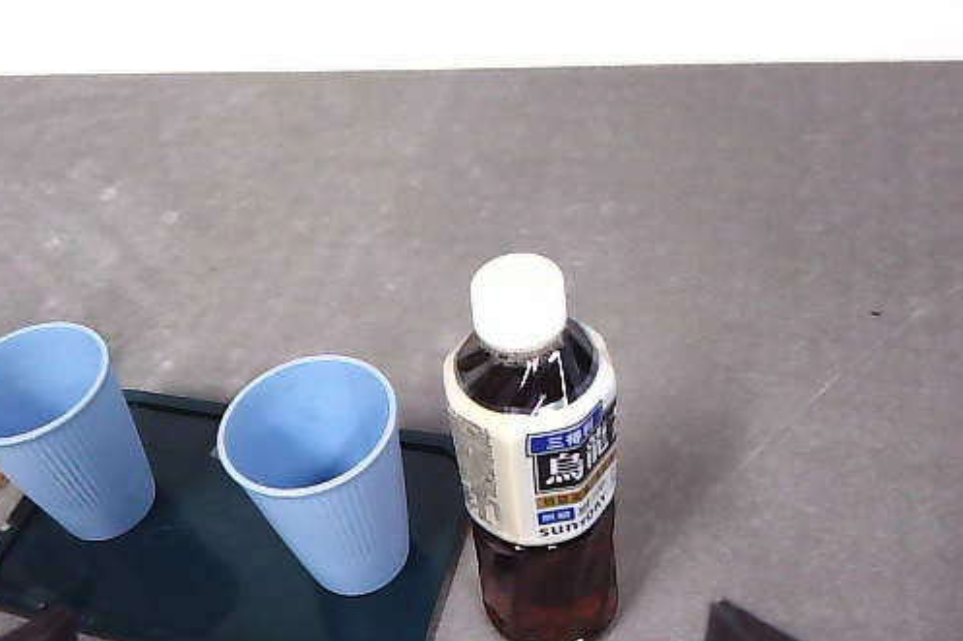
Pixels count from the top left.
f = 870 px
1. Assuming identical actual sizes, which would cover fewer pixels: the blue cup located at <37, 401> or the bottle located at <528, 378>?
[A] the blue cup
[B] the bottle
A
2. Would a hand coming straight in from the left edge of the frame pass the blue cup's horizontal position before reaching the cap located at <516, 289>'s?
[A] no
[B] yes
B
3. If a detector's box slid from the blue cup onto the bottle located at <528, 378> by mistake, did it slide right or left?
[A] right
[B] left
A
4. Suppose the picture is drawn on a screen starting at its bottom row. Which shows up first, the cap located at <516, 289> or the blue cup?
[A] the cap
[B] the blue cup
B
